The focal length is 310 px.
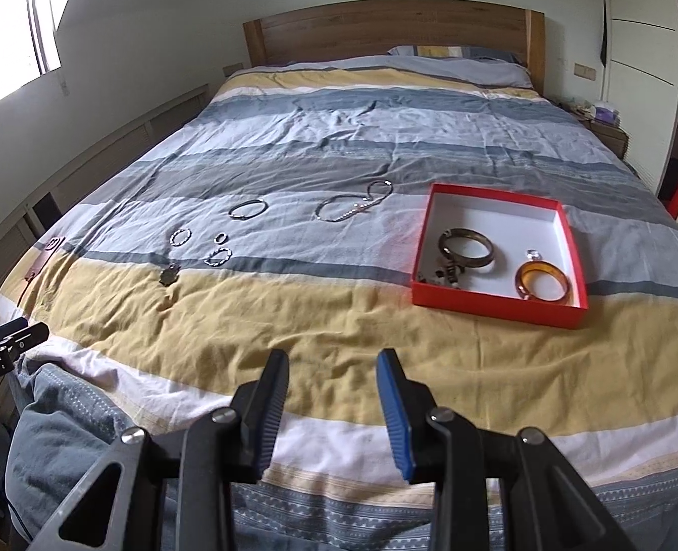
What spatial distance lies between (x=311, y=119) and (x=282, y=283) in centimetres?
70.9

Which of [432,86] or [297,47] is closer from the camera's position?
[432,86]

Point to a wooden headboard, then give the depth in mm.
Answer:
[387, 32], 1372 mm

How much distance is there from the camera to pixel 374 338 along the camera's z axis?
0.311 m

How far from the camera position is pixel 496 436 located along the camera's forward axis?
6.9 centimetres

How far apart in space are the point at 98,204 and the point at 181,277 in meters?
0.570

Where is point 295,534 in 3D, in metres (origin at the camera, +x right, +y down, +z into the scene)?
(-0.034, 0.210, 0.184)

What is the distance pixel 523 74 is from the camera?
112.7cm

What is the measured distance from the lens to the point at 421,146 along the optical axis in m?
0.655

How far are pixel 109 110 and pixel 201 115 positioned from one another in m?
0.635

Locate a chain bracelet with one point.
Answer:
[352, 203]

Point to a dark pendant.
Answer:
(169, 275)

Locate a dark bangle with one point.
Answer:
(467, 248)

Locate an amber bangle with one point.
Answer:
[543,280]

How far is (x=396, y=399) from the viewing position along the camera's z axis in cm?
8.8

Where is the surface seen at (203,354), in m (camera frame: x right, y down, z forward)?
(-0.143, 0.084, 0.299)

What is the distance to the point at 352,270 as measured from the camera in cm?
38.3

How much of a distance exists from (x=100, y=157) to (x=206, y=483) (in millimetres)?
1834

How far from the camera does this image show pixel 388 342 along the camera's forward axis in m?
0.307

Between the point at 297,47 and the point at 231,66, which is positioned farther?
the point at 231,66

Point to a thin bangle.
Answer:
(247, 208)

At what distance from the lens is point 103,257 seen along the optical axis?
0.486 metres

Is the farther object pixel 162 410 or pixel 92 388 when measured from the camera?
pixel 92 388
